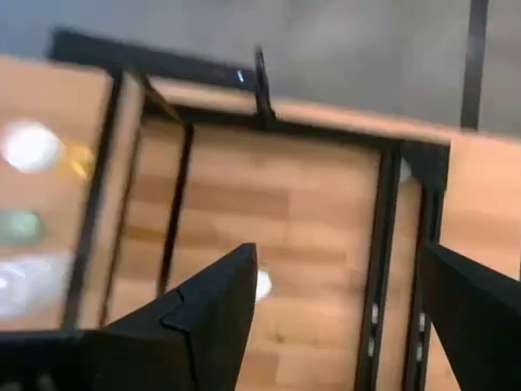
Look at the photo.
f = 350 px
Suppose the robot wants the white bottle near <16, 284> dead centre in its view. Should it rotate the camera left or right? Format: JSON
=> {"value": "left"}
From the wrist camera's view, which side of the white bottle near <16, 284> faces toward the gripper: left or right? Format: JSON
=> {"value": "right"}
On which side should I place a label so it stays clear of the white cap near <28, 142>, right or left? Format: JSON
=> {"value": "right"}
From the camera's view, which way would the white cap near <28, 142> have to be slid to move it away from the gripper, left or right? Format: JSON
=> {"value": "left"}
